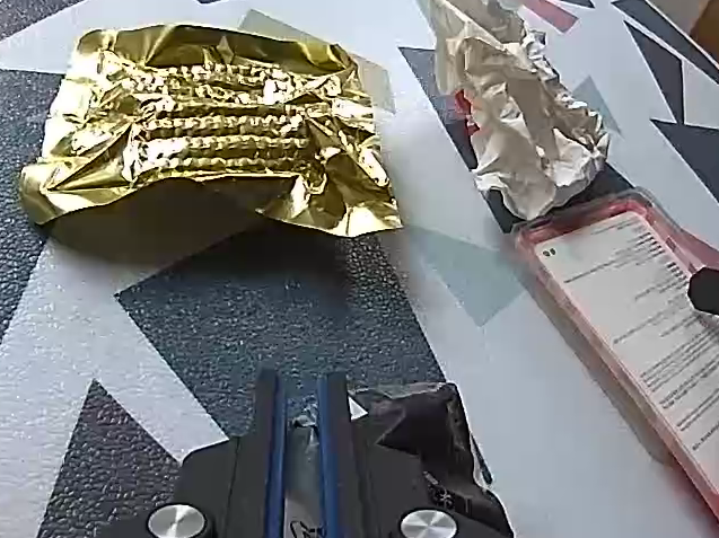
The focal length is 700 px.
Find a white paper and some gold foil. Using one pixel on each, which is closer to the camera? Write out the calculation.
White paper: at (617, 272), depth ≈ 28.8 cm
Gold foil: at (266, 120), depth ≈ 25.2 cm
Depths: 25.2 < 28.8
Closer: gold foil
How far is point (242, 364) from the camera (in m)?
0.21
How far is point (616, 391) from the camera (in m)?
0.24
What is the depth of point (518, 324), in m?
0.26
